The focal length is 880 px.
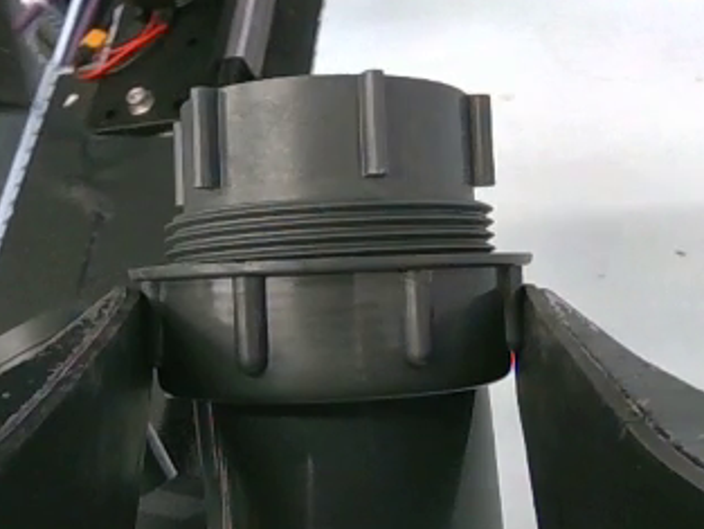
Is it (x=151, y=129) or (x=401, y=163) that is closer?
(x=401, y=163)

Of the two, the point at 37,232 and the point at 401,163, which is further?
the point at 37,232

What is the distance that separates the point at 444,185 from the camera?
13.9 centimetres

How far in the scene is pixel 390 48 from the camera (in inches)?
16.52

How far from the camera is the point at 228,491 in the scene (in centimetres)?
13.9

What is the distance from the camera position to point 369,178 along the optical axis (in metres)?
0.132

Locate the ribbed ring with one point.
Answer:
(293, 332)

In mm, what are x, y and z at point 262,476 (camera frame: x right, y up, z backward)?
(-13, -31, -133)

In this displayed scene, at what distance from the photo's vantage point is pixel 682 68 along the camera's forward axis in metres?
0.358

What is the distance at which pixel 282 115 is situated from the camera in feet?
0.436

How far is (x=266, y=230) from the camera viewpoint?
131 millimetres

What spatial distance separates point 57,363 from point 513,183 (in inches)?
11.05

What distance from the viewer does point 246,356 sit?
128mm

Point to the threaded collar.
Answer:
(331, 142)

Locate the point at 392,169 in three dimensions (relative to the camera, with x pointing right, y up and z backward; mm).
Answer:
(6, 14, -134)

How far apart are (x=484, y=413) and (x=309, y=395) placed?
0.108 ft

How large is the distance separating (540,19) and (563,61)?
28mm

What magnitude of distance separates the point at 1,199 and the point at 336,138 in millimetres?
382

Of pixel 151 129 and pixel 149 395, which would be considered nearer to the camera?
pixel 149 395
